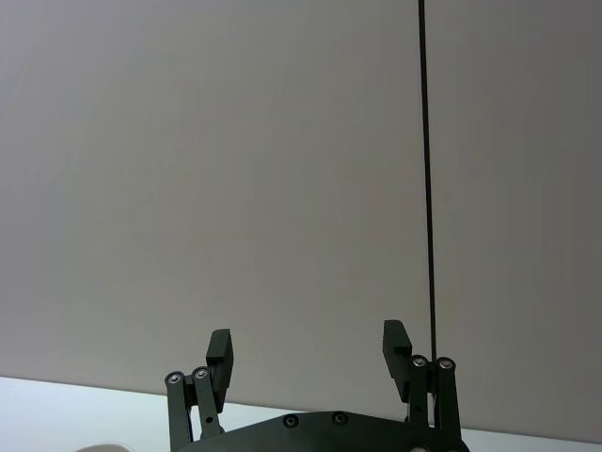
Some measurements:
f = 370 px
[INFO] distance from camera to the point at (598, 397) (m): 0.32
[INFO] distance from camera to the point at (215, 398) (m): 0.14
[INFO] distance from camera to the point at (554, 219) (m): 0.28
